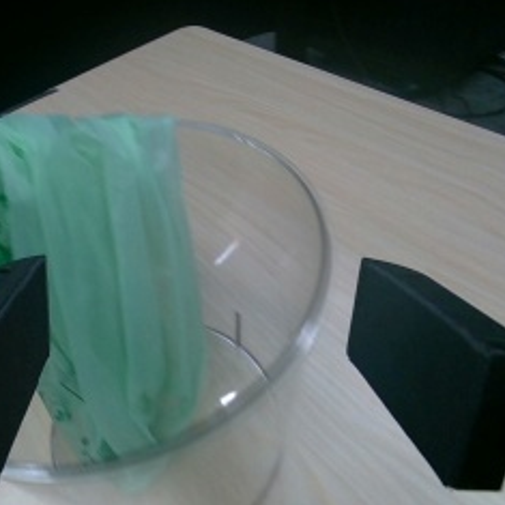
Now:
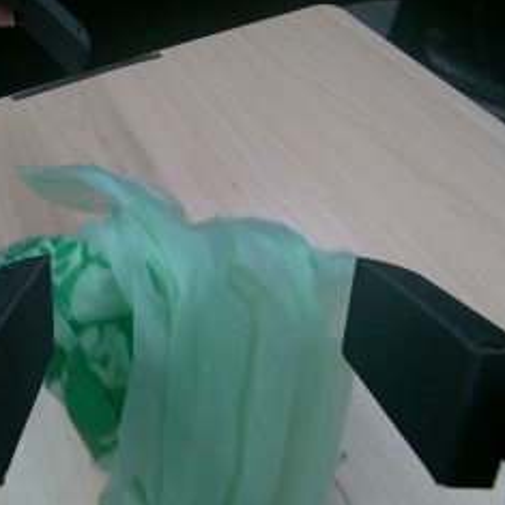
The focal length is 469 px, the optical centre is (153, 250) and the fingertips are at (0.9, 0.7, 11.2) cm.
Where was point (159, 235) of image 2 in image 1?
[14, 122]
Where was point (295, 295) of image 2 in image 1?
[121, 143]
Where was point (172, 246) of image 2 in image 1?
[24, 125]
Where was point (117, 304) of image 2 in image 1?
out of view
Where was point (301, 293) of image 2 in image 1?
[126, 142]
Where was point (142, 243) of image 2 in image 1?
[2, 128]
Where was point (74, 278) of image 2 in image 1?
out of view
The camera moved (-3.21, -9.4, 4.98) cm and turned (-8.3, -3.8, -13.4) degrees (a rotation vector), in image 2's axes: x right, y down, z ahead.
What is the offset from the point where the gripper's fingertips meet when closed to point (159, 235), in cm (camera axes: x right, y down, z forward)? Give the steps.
Same point in image 1: (14, 122)
Lens distortion: small
With the camera's turn undone = (14, 122) rotated by (8.3, 3.8, 13.4) degrees = (83, 22)
Disparity in y = 22 - 235 = -213 px
Pixels from centre = 22 - 250 = -228 px
Depth = (focal length · move down - pixels from centre · move ahead) / disparity = (469 · (-9.4) - (-228) · 4.98) / (-213) = (-4408.6 - (-1135.44)) / (-213) = -3273.16 / (-213) = 15.4 cm
Right of the camera = (x - centre x) · depth / focal length = (159 - 153) · 15.4 / 469 = 0.2 cm
Down from the camera = (y - centre y) · depth / focal length = (235 - 250) · 15.4 / 469 = -0.5 cm
Offset = (right, down, depth) - fingertips = (0.2, -0.5, 15.4) - (0.9, 0.7, 11.2) = (-0.7, -1.2, 4.2) cm
Between the fingers? no
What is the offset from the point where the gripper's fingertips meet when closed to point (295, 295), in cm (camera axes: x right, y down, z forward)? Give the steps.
Same point in image 1: (121, 143)
Lens distortion: small
With the camera's turn undone = (121, 143) rotated by (8.3, 3.8, 13.4) degrees = (186, 68)
Disparity in y = 68 - 295 = -227 px
Pixels from centre = 68 - 250 = -182 px
Depth = (focal length · move down - pixels from centre · move ahead) / disparity = (469 · (-9.4) - (-182) · 4.98) / (-227) = (-4408.6 - (-906.36)) / (-227) = -3502.24 / (-227) = 15.4 cm
Right of the camera = (x - centre x) · depth / focal length = (295 - 153) · 15.4 / 469 = 4.7 cm
Down from the camera = (y - centre y) · depth / focal length = (295 - 250) · 15.4 / 469 = 1.5 cm
Offset = (right, down, depth) - fingertips = (4.7, 1.5, 15.4) - (0.9, 0.7, 11.2) = (3.8, 0.8, 4.2) cm
Between the fingers? no
